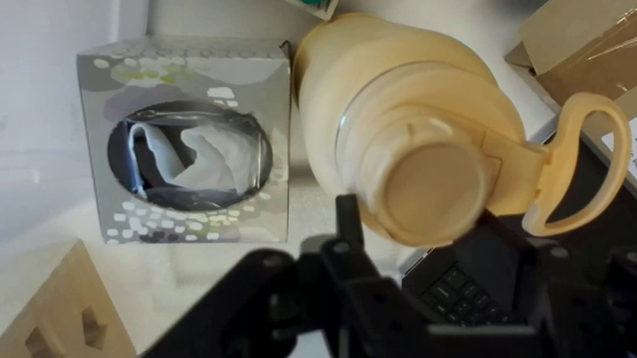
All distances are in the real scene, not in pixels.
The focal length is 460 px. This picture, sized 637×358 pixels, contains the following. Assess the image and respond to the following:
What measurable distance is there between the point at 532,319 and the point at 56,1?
0.337 meters

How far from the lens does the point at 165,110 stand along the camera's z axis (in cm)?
24.9

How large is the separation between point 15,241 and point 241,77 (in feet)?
0.963

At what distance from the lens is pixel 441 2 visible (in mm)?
362

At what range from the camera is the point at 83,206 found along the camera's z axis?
397 millimetres

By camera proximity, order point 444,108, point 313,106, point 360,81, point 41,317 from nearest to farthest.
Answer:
point 444,108 → point 360,81 → point 313,106 → point 41,317

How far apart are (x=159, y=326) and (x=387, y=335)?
0.417 m

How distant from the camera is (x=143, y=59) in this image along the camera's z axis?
0.241 m

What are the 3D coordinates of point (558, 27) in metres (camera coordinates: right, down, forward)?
(0.173, -0.109, 0.328)

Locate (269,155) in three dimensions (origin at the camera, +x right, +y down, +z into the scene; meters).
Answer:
(-0.028, -0.014, 0.266)

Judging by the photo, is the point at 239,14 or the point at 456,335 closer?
the point at 456,335

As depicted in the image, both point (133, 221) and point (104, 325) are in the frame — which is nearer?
point (133, 221)

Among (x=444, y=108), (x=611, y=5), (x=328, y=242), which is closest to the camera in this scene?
(x=328, y=242)

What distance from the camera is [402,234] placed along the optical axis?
149 mm

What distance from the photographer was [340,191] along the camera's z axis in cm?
18.7

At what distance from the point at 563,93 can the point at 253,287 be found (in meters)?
0.330

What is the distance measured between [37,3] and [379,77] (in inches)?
9.99

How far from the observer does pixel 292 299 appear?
4.59 inches

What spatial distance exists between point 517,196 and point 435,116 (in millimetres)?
51

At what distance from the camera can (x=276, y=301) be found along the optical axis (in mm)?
112

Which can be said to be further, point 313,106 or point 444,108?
point 313,106

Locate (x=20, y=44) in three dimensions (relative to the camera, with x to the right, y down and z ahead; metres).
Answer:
(-0.196, -0.088, 0.305)

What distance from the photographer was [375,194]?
0.472 ft
